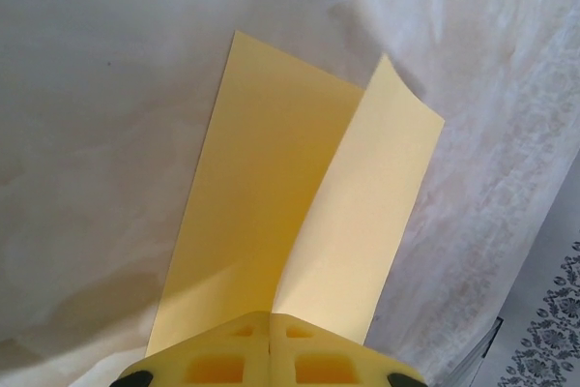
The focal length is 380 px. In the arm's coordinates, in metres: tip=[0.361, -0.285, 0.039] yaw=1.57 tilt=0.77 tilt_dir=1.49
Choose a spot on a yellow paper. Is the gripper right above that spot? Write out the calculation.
Yellow paper: pixel (283, 112)
Where the gripper would land: (216, 286)
Gap right in the picture: about 0.025 m
Gap up in the picture: about 0.045 m
Picture right, in the arm's axes = (cos(yaw), sin(yaw)) = (cos(1.57), sin(1.57)) = (0.001, 1.000)
Picture up, in the arm's axes = (-sin(yaw), cos(yaw)) = (-1.000, 0.001)
Move = gap right * picture right + gap up * picture up = 0.025 * (0.001, 1.000) + 0.045 * (-1.000, 0.001) = (-0.045, 0.025) m
New position = tip + move = (0.361, -0.285) + (-0.045, 0.025) = (0.316, -0.260) m
Distance to move = sqrt((-0.045)^2 + 0.025^2) = 0.051 m
Lined up (within 0.02 m)? 0.051 >= 0.02, so no
